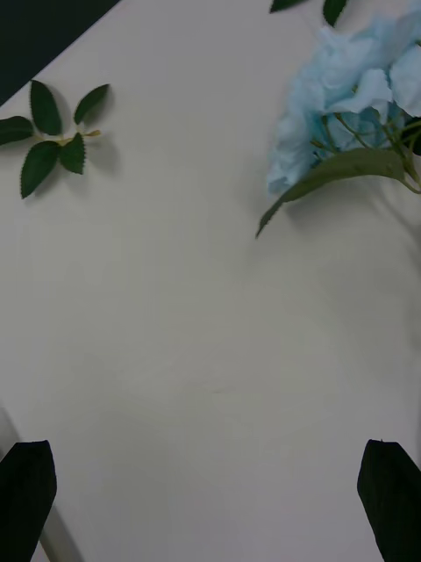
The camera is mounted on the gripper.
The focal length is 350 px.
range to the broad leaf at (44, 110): 31.3 cm.
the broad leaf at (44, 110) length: 5.2 cm.
